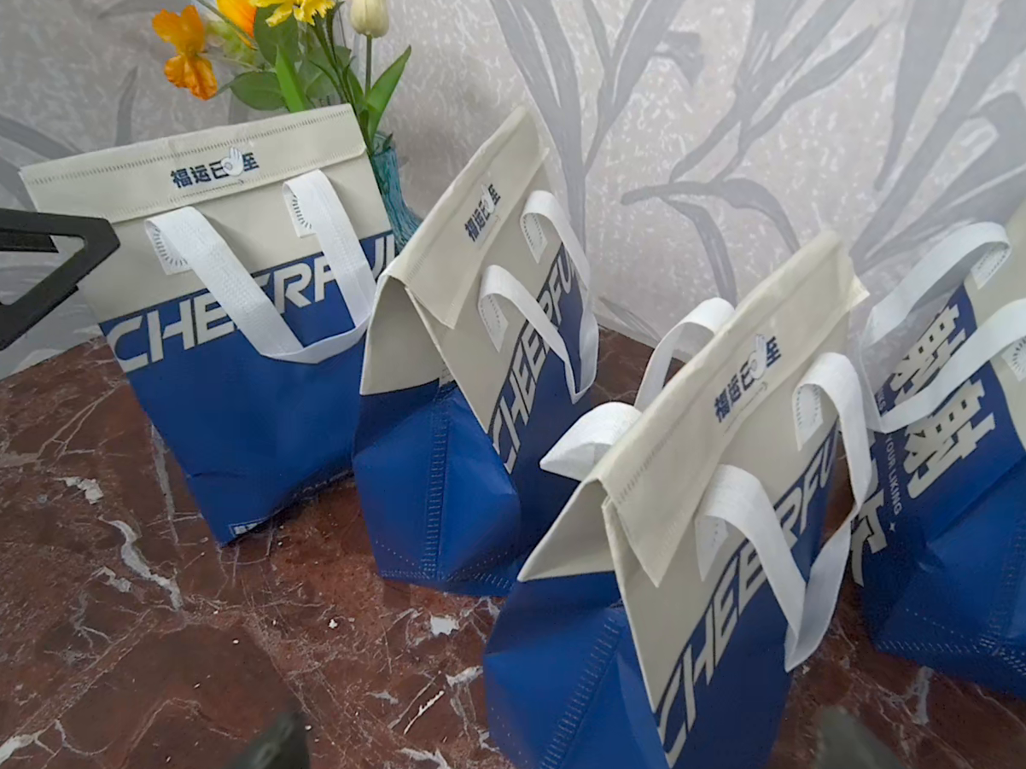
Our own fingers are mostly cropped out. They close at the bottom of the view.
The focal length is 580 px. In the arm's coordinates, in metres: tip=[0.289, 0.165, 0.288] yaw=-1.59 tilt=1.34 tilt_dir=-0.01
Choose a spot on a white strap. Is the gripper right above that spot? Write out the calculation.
White strap: pixel (181, 228)
Going straight down, the gripper lands: below the picture
Error right in the picture ≈ -0.231 m
Error up in the picture ≈ 0.285 m
Picture right, in the arm's axes = (cos(yaw), sin(yaw)) = (cos(-1.59), sin(-1.59)) = (-0.019, -1.000)
Picture up, in the arm's axes = (-sin(yaw), cos(yaw)) = (1.000, -0.019)
Move = error right × picture right + error up × picture up = -0.231 × (-0.019, -1.000) + 0.285 × (1.000, -0.019) = (0.289, 0.226) m
Goal = tip + move = (0.289, 0.165) + (0.289, 0.226) = (0.578, 0.391) m
Distance to move = √(0.289² + 0.226²) = 0.367 m
Lined up (within 0.02 m)? 0.367 ≥ 0.02, so no
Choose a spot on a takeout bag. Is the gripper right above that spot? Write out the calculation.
Takeout bag: pixel (227, 295)
Going straight down, the gripper lands: below the picture
Error right in the picture ≈ -0.212 m
Error up in the picture ≈ 0.276 m
Picture right, in the arm's axes = (cos(yaw), sin(yaw)) = (cos(-1.59), sin(-1.59)) = (-0.019, -1.000)
Picture up, in the arm's axes = (-sin(yaw), cos(yaw)) = (1.000, -0.019)
Move = error right × picture right + error up × picture up = -0.212 × (-0.019, -1.000) + 0.276 × (1.000, -0.019) = (0.280, 0.207) m
Goal = tip + move = (0.289, 0.165) + (0.280, 0.207) = (0.569, 0.372) m
Distance to move = √(0.280² + 0.207²) = 0.348 m
Lined up (within 0.02 m)? 0.348 ≥ 0.02, so no
